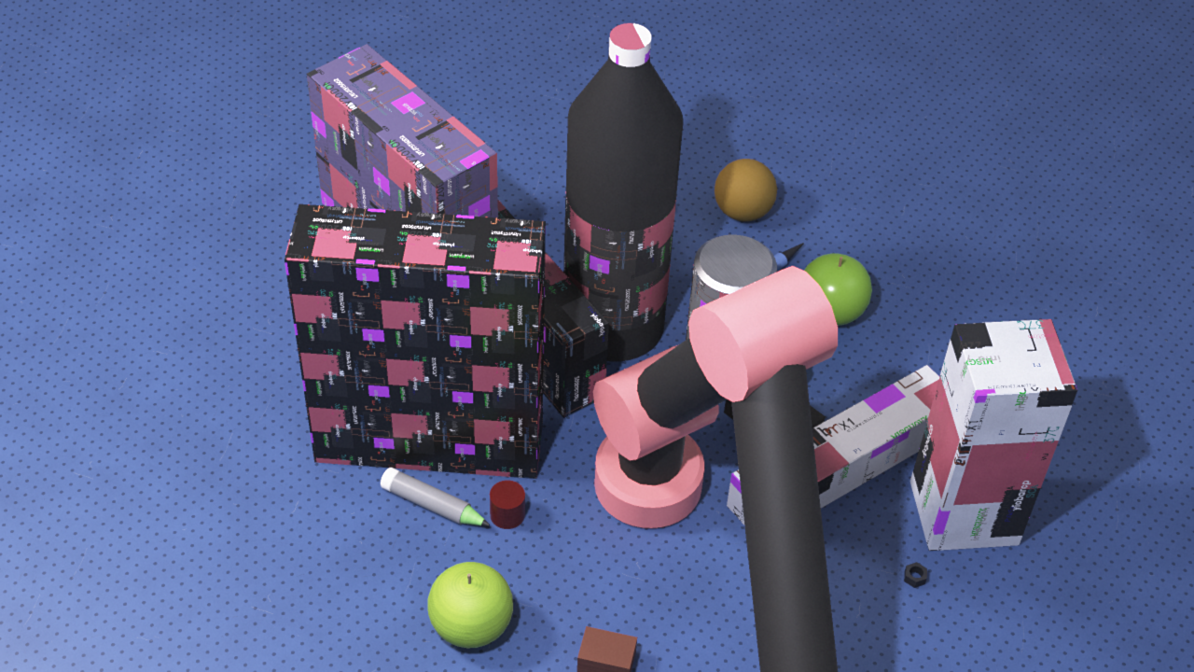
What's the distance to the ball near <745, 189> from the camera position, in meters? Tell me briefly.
1.52 m or so.
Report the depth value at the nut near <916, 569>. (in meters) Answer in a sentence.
That's 1.31 m.
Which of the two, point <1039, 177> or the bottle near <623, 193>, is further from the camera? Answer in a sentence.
Point <1039, 177> is deeper.
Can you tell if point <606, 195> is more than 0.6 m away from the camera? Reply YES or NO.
YES
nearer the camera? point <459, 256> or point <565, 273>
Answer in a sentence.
Point <459, 256> is nearer.
